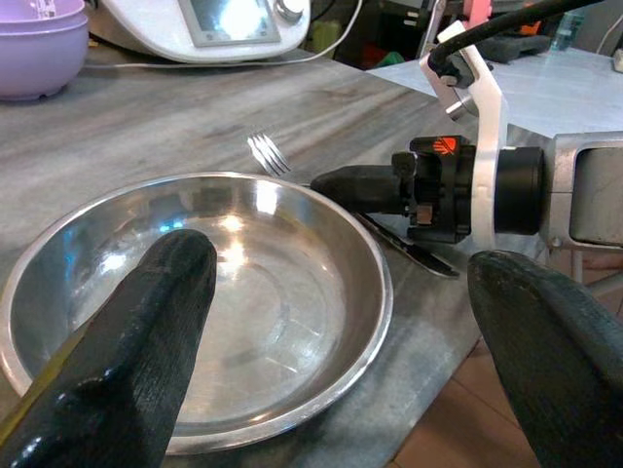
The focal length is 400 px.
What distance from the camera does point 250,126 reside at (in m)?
0.380

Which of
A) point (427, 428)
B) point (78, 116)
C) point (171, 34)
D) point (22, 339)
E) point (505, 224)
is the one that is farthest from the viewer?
point (171, 34)

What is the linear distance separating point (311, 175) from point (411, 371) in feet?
0.584

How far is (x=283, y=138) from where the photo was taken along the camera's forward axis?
0.366m

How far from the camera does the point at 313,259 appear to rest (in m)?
0.223

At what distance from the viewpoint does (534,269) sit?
3.23 inches

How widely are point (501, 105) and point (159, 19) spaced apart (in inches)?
15.44

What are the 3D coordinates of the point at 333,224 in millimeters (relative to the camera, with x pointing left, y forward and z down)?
(-11, 226, -4)

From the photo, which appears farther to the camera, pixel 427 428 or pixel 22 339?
pixel 427 428

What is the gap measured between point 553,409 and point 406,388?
12.2cm

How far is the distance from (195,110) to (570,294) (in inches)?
15.12

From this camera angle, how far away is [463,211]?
0.210 meters

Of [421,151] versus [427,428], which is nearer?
[427,428]

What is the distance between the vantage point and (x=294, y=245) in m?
0.231

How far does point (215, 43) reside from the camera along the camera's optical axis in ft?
1.531

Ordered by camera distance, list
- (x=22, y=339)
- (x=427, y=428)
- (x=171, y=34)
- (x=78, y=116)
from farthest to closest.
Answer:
(x=171, y=34), (x=78, y=116), (x=427, y=428), (x=22, y=339)

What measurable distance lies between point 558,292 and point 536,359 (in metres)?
0.013

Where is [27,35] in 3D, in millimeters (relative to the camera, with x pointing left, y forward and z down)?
(228, 318, -156)

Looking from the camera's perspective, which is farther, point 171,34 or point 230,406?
point 171,34

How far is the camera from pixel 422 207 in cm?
21.9

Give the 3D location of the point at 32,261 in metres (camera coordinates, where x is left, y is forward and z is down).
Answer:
(0.122, 0.172, 0.013)

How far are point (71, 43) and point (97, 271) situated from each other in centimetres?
27.7

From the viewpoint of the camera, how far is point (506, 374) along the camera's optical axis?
8.3 cm
